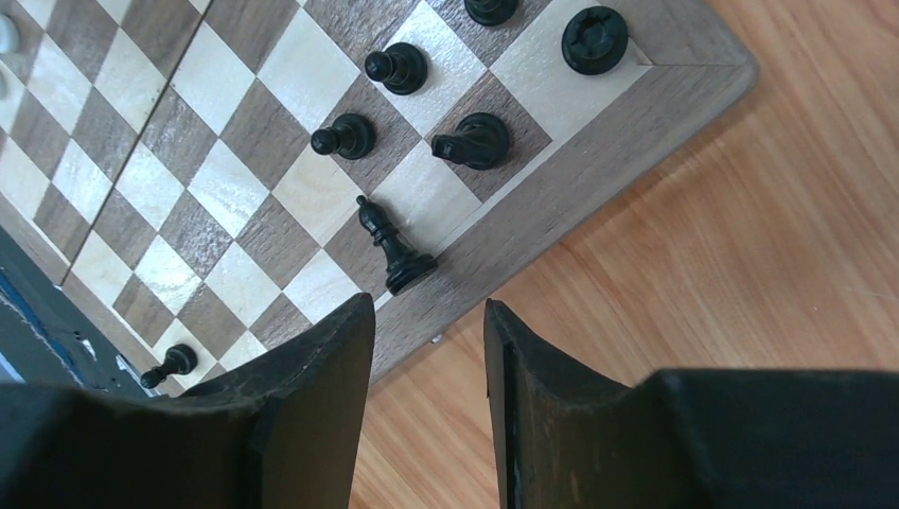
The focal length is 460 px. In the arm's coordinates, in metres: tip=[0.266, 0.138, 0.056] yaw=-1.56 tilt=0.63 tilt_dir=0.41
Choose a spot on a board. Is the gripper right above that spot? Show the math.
Board: pixel (210, 248)
Where the gripper would land: (444, 284)
Error right in the image ≈ -0.108 m
Error up in the image ≈ 0.005 m
Image right, in the arm's axes = (cos(yaw), sin(yaw)) = (cos(-1.56), sin(-1.56)) = (0.011, -1.000)
Image up, in the arm's axes = (-sin(yaw), cos(yaw)) = (1.000, 0.011)
Move = error right × image right + error up × image up = -0.108 × (0.011, -1.000) + 0.005 × (1.000, 0.011) = (0.004, 0.108) m
Target = tip + move = (0.266, 0.138) + (0.004, 0.108) = (0.270, 0.246) m
Distance to move = √(0.004² + 0.108²) = 0.108 m
Lined up (within 0.02 m)? 0.108 ≥ 0.02, so no
